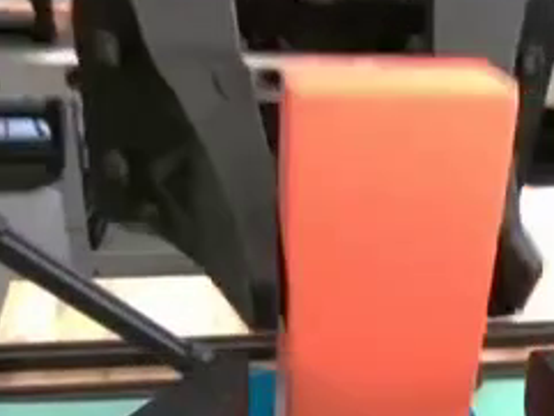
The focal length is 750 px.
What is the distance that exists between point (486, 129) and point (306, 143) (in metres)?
0.022

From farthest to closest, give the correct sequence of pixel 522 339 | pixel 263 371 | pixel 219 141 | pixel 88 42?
pixel 522 339 > pixel 263 371 > pixel 88 42 > pixel 219 141

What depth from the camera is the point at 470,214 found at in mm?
97

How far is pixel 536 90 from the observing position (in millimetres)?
152

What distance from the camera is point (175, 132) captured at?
0.426 ft

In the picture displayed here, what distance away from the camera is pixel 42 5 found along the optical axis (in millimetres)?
160

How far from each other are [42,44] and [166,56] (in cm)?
4.3

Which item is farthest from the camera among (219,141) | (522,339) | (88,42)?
(522,339)

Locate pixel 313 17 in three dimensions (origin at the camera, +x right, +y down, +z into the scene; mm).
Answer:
(8, -41, 166)

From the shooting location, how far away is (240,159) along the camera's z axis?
0.119 m

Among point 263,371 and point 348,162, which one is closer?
point 348,162

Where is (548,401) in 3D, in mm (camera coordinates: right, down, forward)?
(36, 25, 94)

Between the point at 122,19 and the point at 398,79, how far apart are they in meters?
0.067

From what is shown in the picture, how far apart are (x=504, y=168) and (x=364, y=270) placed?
23mm

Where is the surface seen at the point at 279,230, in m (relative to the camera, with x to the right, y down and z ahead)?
(0.001, 0.003, 0.105)

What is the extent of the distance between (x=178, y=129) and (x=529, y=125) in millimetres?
73

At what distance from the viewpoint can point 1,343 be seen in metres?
0.732

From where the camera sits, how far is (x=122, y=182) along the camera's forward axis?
155 millimetres

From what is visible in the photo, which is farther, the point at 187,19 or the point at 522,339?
the point at 522,339

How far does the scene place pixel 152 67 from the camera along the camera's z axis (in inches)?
5.30

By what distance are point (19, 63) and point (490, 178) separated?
4.20 inches

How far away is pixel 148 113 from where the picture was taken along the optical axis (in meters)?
0.149
